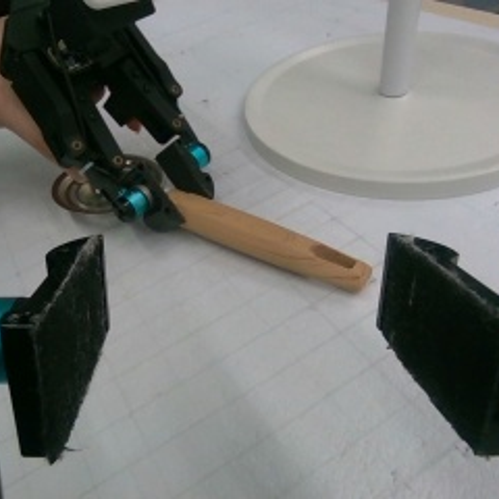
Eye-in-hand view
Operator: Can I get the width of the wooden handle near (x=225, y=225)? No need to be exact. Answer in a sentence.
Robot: That'd be about 2 centimeters.
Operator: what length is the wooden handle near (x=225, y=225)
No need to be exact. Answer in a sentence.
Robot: I'd put the wooden handle near (x=225, y=225) at 11 centimeters.
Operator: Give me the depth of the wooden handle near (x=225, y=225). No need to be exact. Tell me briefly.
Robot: 24 centimeters, roughly.
